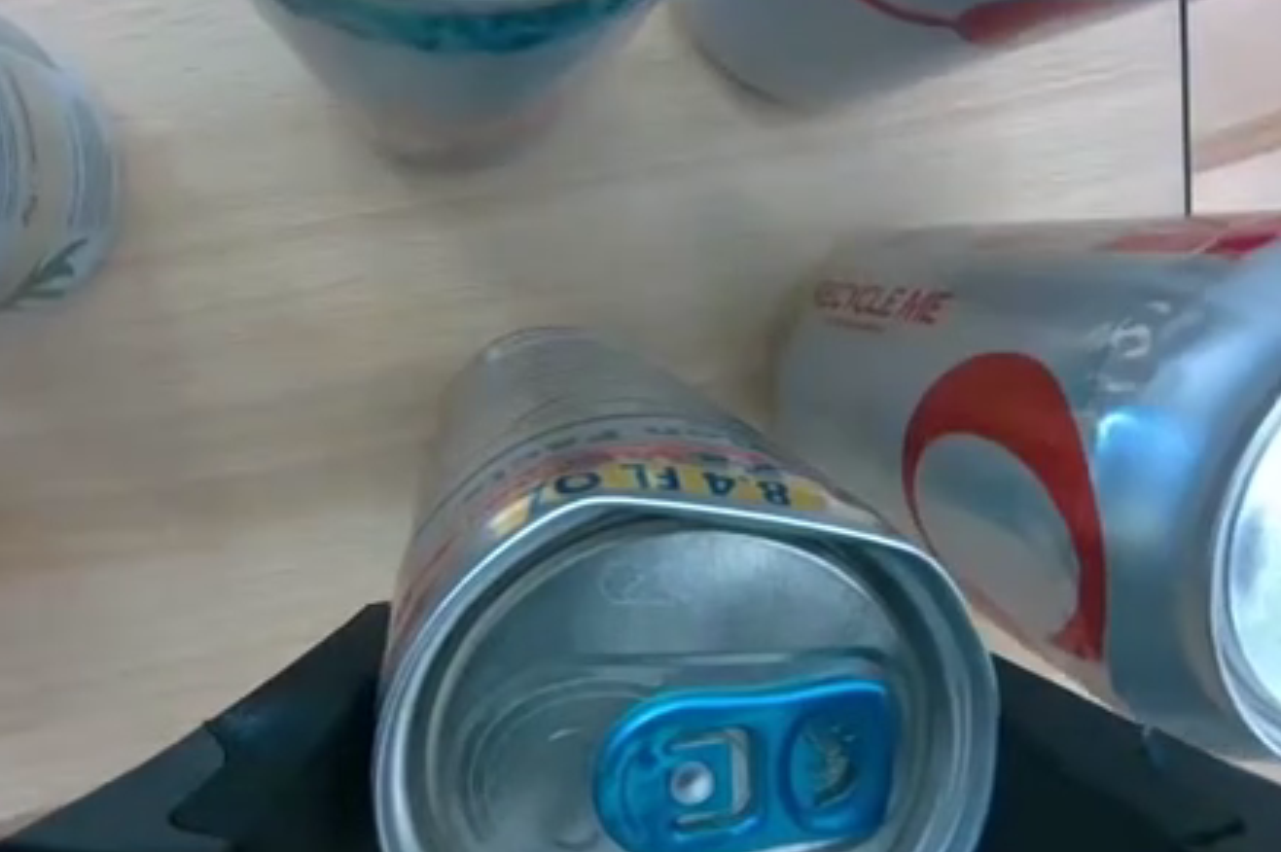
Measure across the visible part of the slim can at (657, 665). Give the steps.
Real size ≈ 5.0 cm
Edge pixels: (383, 665), (990, 665)
Size in the image = 990 - 383 = 607 px
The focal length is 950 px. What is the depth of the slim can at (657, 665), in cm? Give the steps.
Depth = focal length × real size / size in the image = 950 × 5.0 / 607 = 7.8 cm
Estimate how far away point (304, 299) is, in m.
0.191
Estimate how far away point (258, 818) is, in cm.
6.0
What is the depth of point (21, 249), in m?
0.151
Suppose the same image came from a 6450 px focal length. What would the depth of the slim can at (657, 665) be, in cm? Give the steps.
Depth = focal length × real size / size in the image = 6450 × 5.0 / 607 = 53.1 cm
